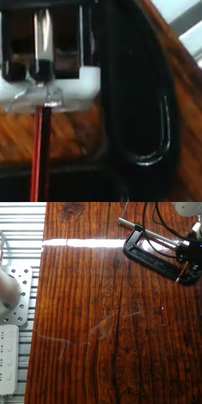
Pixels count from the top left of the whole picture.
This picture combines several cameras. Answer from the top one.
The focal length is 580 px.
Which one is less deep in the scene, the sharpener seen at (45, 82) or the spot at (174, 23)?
the sharpener seen at (45, 82)
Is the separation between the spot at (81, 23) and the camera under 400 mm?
yes
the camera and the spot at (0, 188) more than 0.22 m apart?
yes
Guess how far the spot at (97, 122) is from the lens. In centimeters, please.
about 31.0 cm
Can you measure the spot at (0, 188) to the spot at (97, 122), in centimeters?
about 6.3 cm
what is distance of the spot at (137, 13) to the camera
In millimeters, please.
about 297 mm
